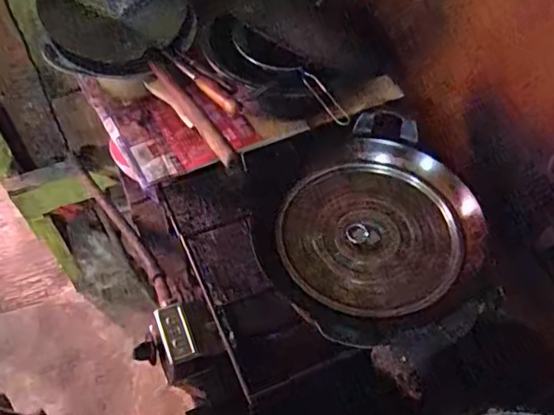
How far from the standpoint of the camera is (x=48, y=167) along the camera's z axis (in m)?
1.18

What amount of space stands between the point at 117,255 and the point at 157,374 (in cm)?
35.4

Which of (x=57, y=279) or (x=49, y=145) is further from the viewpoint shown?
(x=57, y=279)

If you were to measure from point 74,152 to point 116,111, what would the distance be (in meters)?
0.32

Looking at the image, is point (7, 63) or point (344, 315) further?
point (7, 63)

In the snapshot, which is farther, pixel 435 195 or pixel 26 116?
pixel 26 116

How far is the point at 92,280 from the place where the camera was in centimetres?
156.1

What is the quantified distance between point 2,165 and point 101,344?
61.3 centimetres

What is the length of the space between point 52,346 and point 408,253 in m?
1.21

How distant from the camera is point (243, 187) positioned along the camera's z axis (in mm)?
1047

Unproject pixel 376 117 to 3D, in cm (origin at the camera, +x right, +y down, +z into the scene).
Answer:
(15.7, -14.2, 84.1)

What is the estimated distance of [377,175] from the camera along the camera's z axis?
0.82 meters

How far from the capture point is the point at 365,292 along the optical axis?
741 millimetres

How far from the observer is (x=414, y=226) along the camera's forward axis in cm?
78.2

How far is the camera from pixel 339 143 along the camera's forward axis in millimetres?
992

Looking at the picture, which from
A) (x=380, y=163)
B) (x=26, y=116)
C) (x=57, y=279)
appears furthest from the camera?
(x=57, y=279)

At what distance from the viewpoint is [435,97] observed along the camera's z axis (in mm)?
919

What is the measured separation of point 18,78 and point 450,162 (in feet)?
2.96

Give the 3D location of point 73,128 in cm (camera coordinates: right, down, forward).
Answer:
(-47.7, -18.4, 124.6)

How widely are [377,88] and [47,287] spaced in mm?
1376

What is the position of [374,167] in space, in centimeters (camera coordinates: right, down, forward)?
(15.2, -6.1, 82.3)

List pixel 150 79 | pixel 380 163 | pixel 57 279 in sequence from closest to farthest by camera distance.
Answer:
pixel 380 163, pixel 150 79, pixel 57 279

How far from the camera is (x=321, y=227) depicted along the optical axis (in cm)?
78.5
